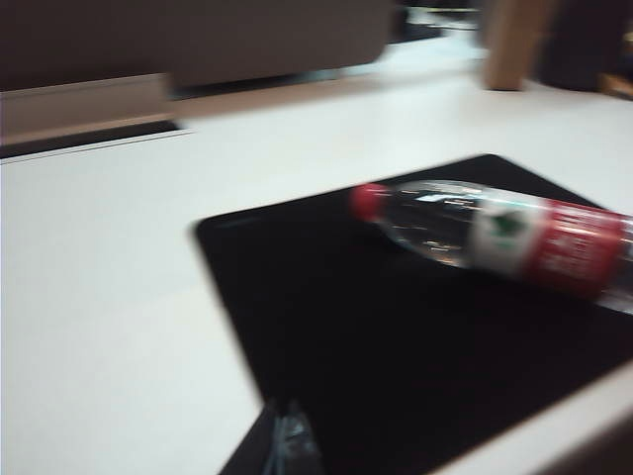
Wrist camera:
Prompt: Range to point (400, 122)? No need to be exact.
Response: ~63 centimetres

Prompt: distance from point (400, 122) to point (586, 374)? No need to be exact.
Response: ~44 centimetres

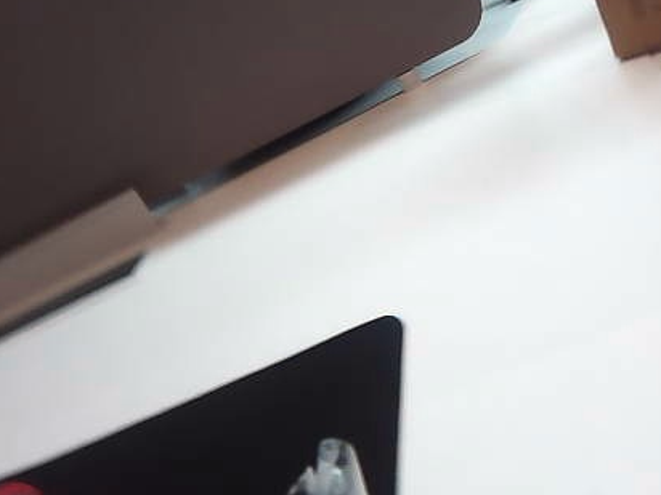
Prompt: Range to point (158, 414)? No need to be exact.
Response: ~48 centimetres

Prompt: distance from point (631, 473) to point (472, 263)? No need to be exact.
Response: ~18 centimetres

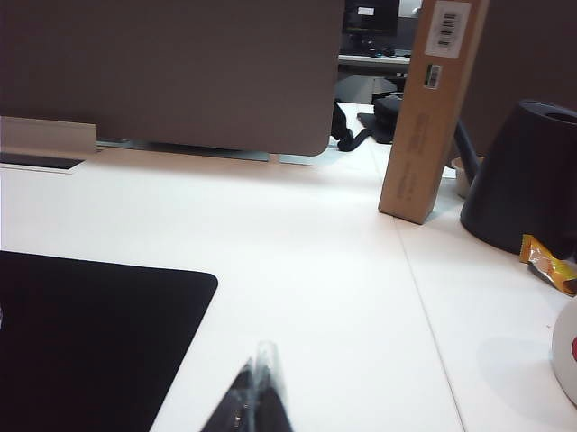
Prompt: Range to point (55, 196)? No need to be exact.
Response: ~57 centimetres

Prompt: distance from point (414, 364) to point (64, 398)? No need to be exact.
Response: ~26 centimetres

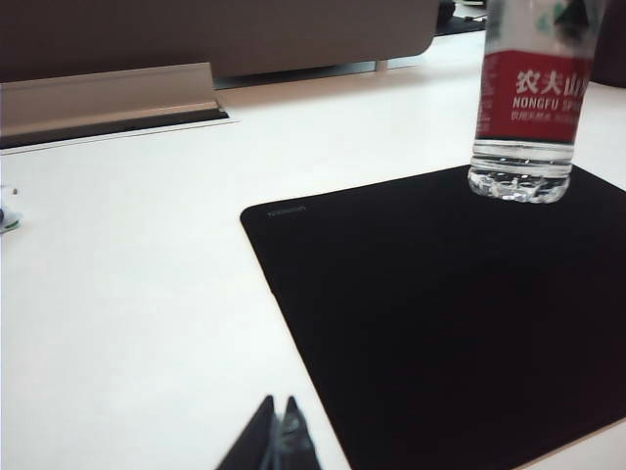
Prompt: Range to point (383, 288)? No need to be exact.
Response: ~31 centimetres

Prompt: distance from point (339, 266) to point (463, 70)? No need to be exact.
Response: ~63 centimetres

